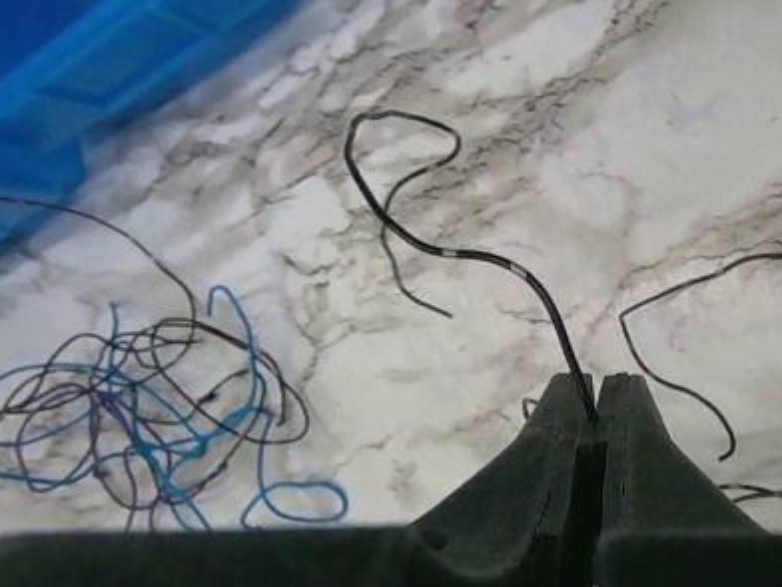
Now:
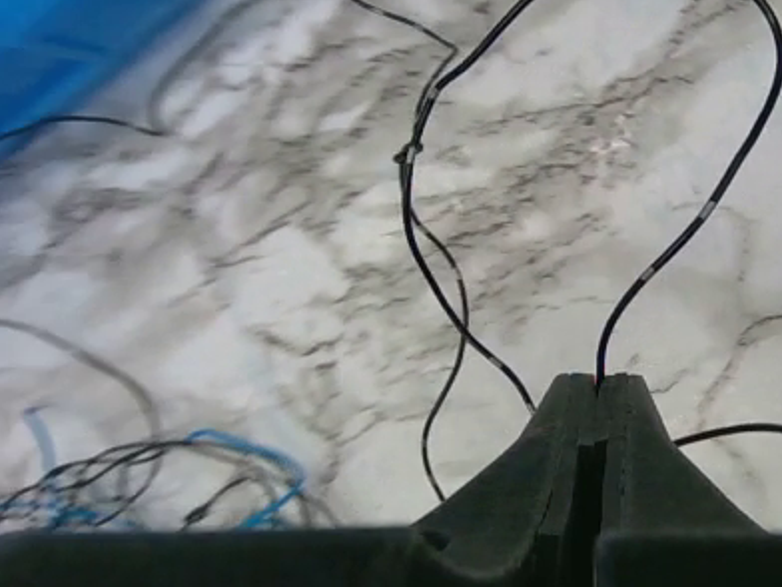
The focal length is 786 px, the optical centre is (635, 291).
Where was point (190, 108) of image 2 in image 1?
[269, 87]
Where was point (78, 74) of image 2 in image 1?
[195, 46]
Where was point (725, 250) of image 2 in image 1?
[616, 211]
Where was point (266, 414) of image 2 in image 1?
[273, 320]
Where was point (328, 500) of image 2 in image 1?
[304, 394]
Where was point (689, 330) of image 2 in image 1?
[583, 273]
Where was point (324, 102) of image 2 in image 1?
[356, 86]
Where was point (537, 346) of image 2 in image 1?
[473, 280]
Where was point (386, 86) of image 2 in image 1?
[399, 77]
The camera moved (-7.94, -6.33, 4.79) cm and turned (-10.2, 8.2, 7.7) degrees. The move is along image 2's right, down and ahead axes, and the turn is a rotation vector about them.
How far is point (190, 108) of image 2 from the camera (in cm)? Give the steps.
In image 1: (269, 87)
Lens distortion: small
Without the rotation = (269, 87) rotated by (10.2, -8.2, -7.7) degrees = (53, -28)
Parallax in x = 53 - 190 = -137 px
Pixels from centre = 53 - 635 = -582 px
Depth = (focal length * move right - pixels from centre * move ahead) / parallax = (786 * (-7.94) - (-582) * 4.79) / (-137) = (-6240.84 - (-2787.78)) / (-137) = -3453.06 / (-137) = 25.2 cm
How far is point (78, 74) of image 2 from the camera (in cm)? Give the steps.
In image 1: (195, 46)
Lens distortion: too large to triangulate
Depth: about 22.0 cm
